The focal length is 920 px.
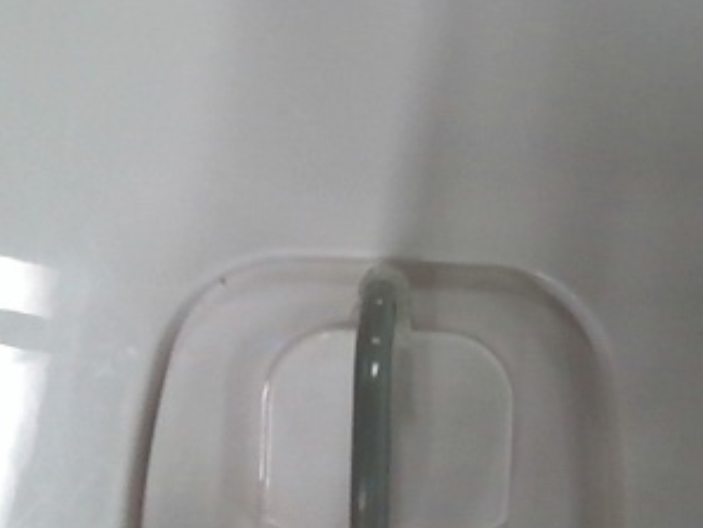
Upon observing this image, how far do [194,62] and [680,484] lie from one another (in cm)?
15.8

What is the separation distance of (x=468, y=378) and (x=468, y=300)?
0.019 meters

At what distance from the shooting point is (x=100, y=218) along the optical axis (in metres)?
0.218

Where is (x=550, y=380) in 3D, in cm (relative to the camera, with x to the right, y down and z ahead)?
(5.0, 2.9, 22.6)

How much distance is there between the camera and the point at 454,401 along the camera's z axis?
0.222 meters

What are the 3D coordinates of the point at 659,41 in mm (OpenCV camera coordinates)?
(76, -55, 224)

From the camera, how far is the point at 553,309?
0.226 metres

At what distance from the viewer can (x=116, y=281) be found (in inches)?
8.62

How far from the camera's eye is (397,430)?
0.217m

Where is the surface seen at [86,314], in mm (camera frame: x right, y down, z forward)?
(-61, 12, 218)

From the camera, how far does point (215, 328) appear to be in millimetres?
219

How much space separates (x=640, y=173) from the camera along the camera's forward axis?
22.6cm

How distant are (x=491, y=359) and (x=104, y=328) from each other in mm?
93

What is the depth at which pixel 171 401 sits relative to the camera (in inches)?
8.57

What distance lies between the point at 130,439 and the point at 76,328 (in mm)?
29

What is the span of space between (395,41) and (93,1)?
2.72 inches

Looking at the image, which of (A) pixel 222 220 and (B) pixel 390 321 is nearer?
(B) pixel 390 321

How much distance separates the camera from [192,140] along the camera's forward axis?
22.0cm

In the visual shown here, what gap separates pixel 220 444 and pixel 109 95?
85mm

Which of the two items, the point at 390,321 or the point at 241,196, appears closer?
the point at 390,321
